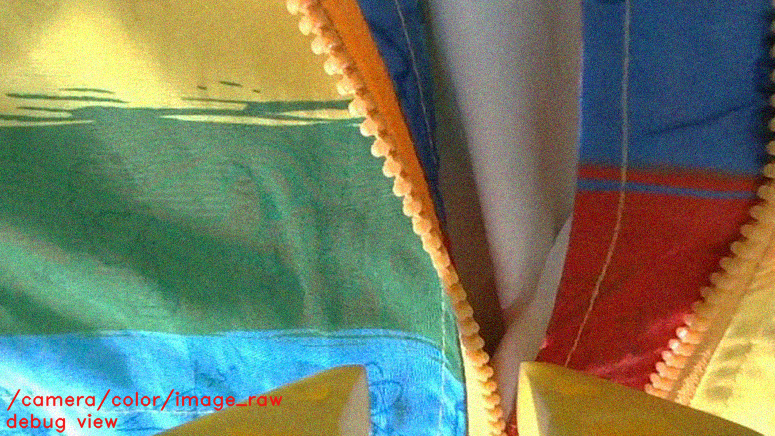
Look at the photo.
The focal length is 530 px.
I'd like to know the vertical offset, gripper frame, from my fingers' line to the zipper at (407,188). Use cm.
3.5 centimeters up
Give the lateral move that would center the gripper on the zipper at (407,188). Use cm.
0.6 centimeters to the left
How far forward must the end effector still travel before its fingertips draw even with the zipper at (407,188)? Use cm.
0.9 centimeters
